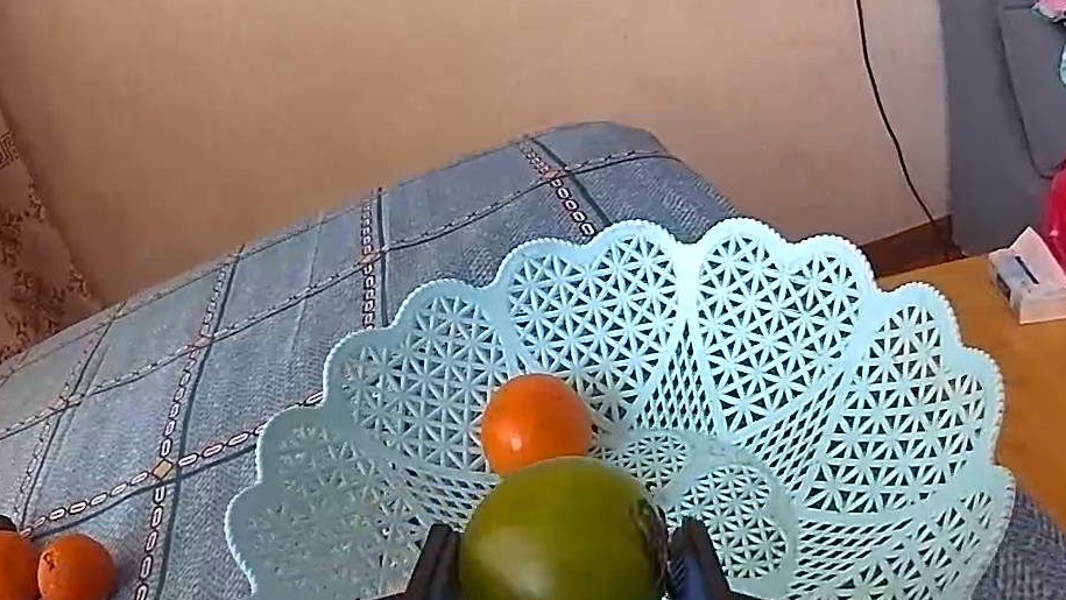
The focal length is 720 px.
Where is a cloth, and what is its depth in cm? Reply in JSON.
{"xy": [124, 424], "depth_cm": 37.0}
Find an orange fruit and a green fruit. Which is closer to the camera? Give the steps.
Orange fruit: pixel (538, 418), depth ≈ 23.3 cm
Green fruit: pixel (564, 550), depth ≈ 10.7 cm
Comparison: 10.7 < 23.3
Closer: green fruit
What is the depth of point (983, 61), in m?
1.13
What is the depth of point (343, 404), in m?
0.24
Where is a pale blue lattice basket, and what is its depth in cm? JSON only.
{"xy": [791, 403], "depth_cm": 23.7}
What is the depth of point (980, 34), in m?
1.11
